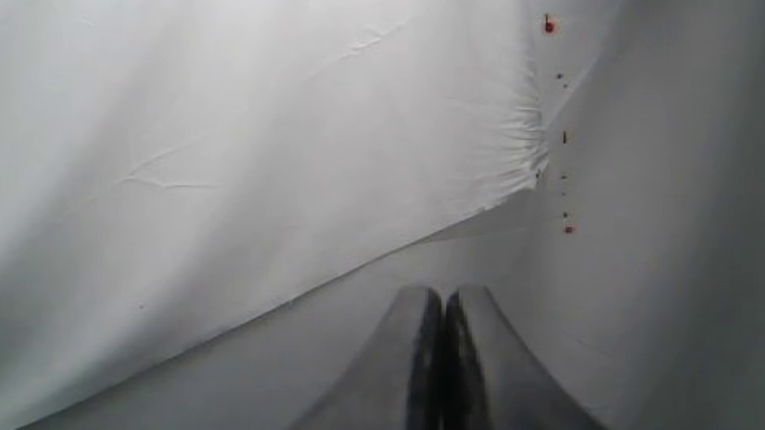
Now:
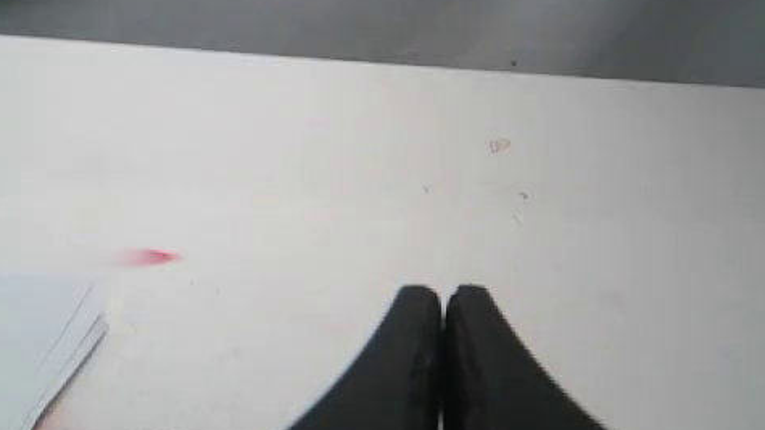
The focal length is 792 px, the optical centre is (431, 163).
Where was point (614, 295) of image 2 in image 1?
out of view
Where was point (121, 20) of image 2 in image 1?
[180, 415]
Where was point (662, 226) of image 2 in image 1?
out of view
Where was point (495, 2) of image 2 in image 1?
hidden
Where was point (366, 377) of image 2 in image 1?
on the gripper
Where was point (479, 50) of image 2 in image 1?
hidden
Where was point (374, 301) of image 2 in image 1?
out of view
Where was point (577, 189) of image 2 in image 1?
out of view
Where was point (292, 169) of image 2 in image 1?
out of view
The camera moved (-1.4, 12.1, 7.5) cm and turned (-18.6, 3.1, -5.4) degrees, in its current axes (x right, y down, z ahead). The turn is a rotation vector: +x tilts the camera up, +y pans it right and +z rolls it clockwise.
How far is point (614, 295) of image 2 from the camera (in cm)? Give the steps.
In image 1: out of view, so can't triangulate
Depth by eye ≈ 44.3 cm
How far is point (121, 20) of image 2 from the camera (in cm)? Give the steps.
In image 1: (180, 415)
Lens distortion: small
Without the rotation = (180, 415) rotated by (18.6, -3.1, 5.4) degrees = (133, 127)
Shift in y = 127 - 20 = 107 px
Pixels from centre = 127 - 163 = -36 px
Depth = (focal length * move down - pixels from centre * move ahead) / shift = (792 * 12.1 - (-36) * 7.5) / 107 = (9583.2 - (-270)) / 107 = 9853.2 / 107 = 92.1 cm
